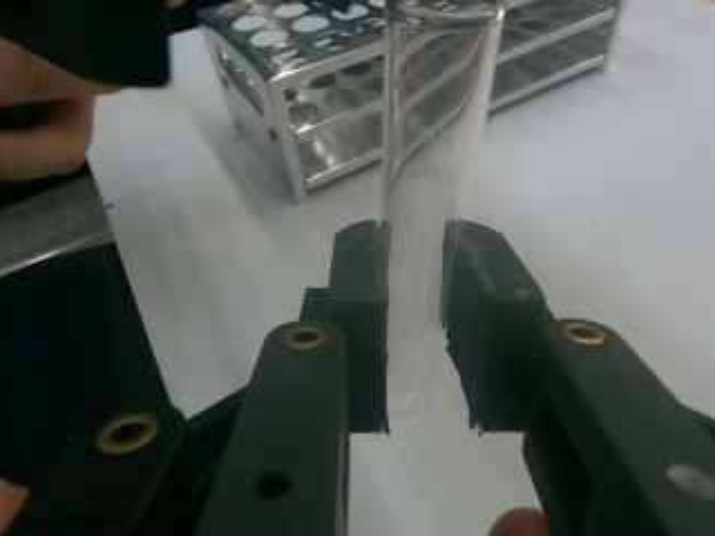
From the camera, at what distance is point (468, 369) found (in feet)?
0.277

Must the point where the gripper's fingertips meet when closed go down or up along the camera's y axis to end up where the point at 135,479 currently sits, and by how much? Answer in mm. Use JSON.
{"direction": "down", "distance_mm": 16}

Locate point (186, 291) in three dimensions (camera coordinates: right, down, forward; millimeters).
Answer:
(-81, 11, 235)

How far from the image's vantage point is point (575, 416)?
6.0cm

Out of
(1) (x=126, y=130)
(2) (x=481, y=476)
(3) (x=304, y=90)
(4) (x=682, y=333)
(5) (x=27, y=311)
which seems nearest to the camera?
(2) (x=481, y=476)

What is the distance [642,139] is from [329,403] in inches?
11.56

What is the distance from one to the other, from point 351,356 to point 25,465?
0.229 m

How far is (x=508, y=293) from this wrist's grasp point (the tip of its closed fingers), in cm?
3.7

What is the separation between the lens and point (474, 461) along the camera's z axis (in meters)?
0.169

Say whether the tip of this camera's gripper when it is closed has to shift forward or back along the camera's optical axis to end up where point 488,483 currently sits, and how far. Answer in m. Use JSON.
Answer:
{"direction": "forward", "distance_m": 0.052}

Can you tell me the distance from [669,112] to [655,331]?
0.174m

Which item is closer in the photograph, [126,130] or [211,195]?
[211,195]

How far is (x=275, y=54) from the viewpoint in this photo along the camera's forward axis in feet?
0.759

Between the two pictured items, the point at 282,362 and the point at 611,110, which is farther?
the point at 611,110

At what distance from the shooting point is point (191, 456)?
63mm

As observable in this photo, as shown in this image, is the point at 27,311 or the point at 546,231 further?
the point at 27,311

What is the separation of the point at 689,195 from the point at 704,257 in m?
0.045

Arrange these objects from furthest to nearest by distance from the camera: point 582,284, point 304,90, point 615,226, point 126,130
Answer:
1. point 126,130
2. point 304,90
3. point 615,226
4. point 582,284

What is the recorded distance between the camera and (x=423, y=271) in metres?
0.084

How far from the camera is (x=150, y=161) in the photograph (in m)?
0.309

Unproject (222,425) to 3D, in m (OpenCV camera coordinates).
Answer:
(-0.019, 0.022, 0.070)

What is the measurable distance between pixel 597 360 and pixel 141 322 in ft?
0.689

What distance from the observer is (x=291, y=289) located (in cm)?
23.0

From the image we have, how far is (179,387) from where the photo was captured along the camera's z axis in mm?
202

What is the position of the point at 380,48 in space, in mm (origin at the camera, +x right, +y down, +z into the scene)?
(12, -107, 234)

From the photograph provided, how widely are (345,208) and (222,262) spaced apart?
0.228ft

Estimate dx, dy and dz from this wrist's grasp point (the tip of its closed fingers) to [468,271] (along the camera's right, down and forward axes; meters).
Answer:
(0.005, -0.006, -0.028)
